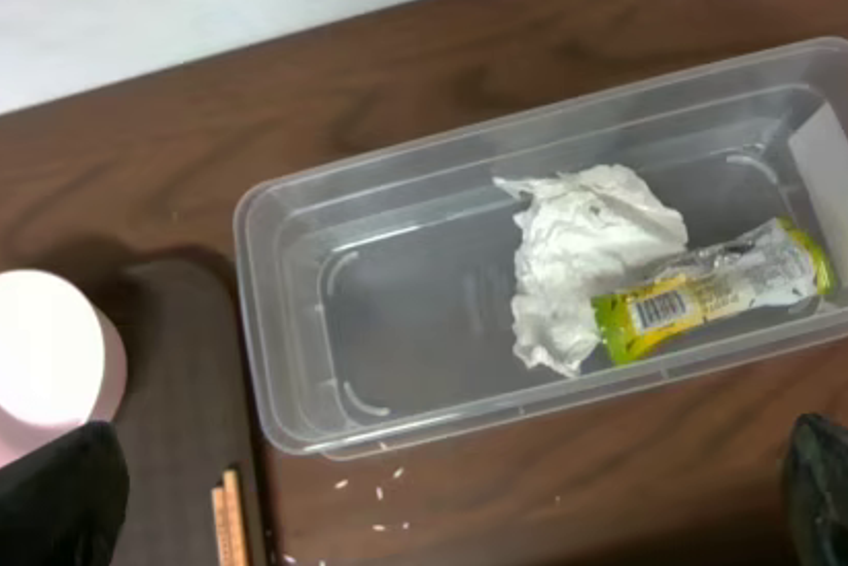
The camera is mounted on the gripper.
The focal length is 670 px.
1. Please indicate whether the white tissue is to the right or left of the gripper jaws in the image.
right
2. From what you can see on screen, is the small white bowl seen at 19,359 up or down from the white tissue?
down
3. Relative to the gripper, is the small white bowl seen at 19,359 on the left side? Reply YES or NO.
YES
